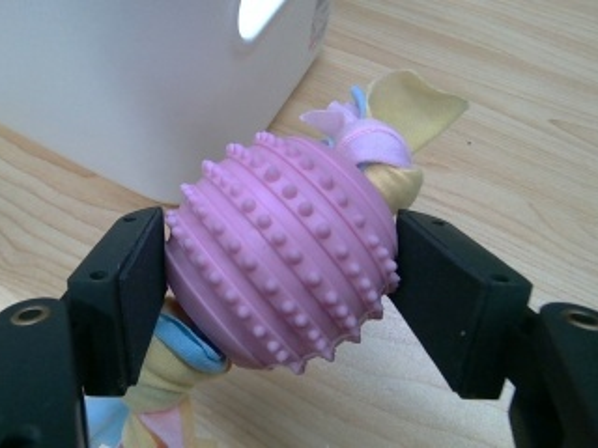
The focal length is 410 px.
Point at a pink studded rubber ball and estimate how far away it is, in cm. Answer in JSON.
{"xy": [283, 241], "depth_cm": 8.1}
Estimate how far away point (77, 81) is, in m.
0.142
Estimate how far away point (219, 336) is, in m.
0.089
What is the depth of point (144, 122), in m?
0.153
